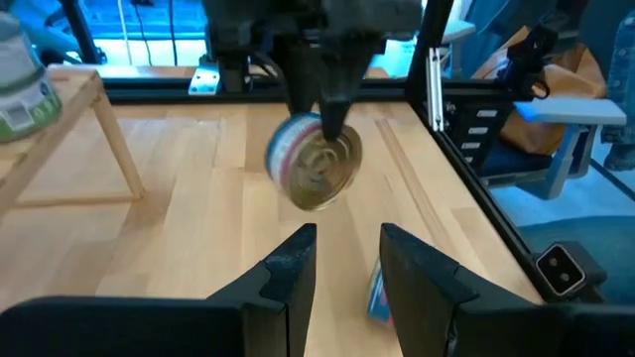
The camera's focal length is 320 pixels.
Tell me the horizontal and vertical moves to align the end effector with the green-labelled tuna tin @ (30, 99).
21.4 cm to the left, 3.3 cm up
Give the straight-line distance between the blue-and-red labelled tin @ (312, 164) and the tool tip.
15.6 cm
How far does the hand have to reach forward to get level with the green-labelled tuna tin @ (30, 99)?
13.1 cm
